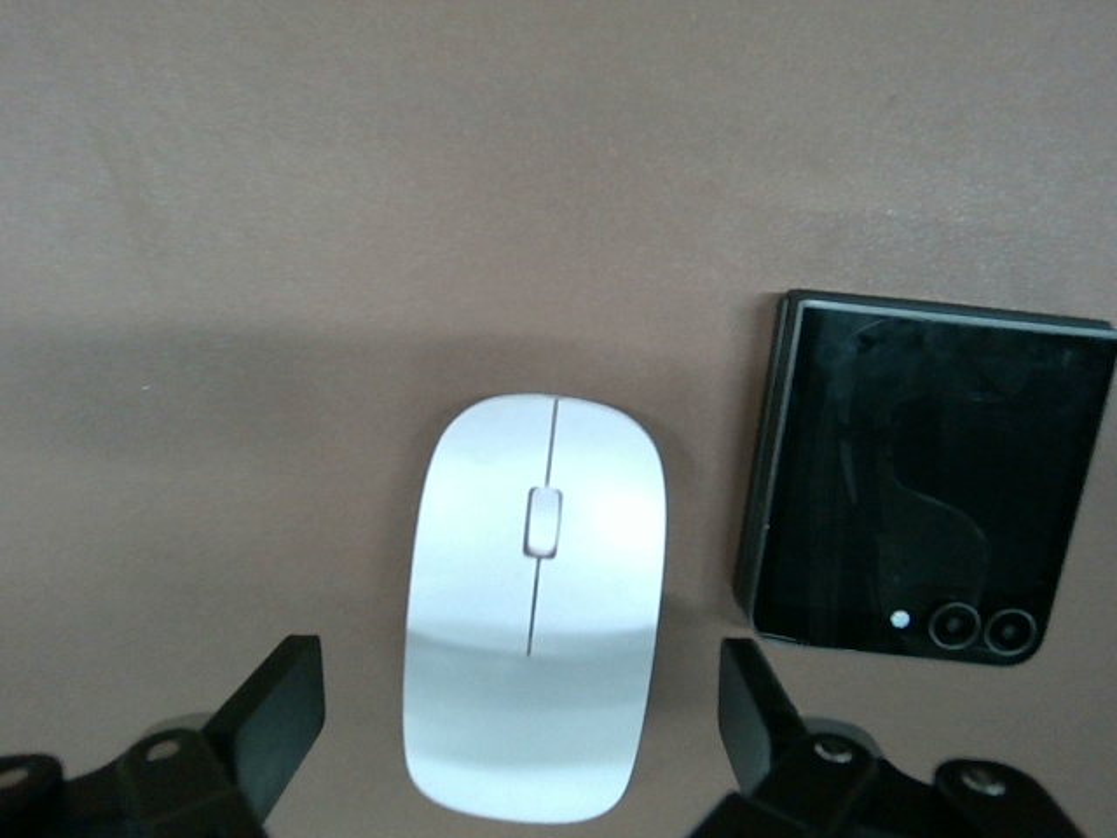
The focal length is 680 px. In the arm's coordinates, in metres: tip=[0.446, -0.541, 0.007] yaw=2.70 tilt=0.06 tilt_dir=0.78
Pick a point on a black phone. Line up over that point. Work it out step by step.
Black phone: at (925, 479)
Spot straight below the gripper: (521, 682)
Gap right in the picture ≈ 0.091 m
Gap up in the picture ≈ 0.050 m
Picture right, in the arm's axes = (cos(yaw), sin(yaw)) = (cos(2.70), sin(2.70)) = (-0.904, 0.427)
Picture up, in the arm's axes = (-sin(yaw), cos(yaw)) = (-0.427, -0.904)
Move = gap right × picture right + gap up × picture up = 0.091 × (-0.904, 0.427) + 0.050 × (-0.427, -0.904) = (-0.104, -0.006) m
Target = tip + move = (0.446, -0.541) + (-0.104, -0.006) = (0.342, -0.547) m
Length of the move = √((-0.104)² + (-0.006)²) = 0.104 m
Lined up before moving (within 0.02 m)? 0.104 ≥ 0.02, so no
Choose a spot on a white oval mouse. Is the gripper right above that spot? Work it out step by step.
White oval mouse: at (534, 629)
Spot straight below the gripper: (521, 682)
Gap right in the picture ≈ 0.005 m
Gap up in the picture ≈ 0.020 m
Picture right, in the arm's axes = (cos(yaw), sin(yaw)) = (cos(2.70), sin(2.70)) = (-0.904, 0.427)
Picture up, in the arm's axes = (-sin(yaw), cos(yaw)) = (-0.427, -0.904)
Move = gap right × picture right + gap up × picture up = 0.005 × (-0.904, 0.427) + 0.020 × (-0.427, -0.904) = (-0.013, -0.016) m
Target = tip + move = (0.446, -0.541) + (-0.013, -0.016) = (0.433, -0.557) m
Length of the move = √((-0.013)² + (-0.016)²) = 0.021 m
Lined up (within 0.02 m)? 0.021 ≥ 0.02, so no
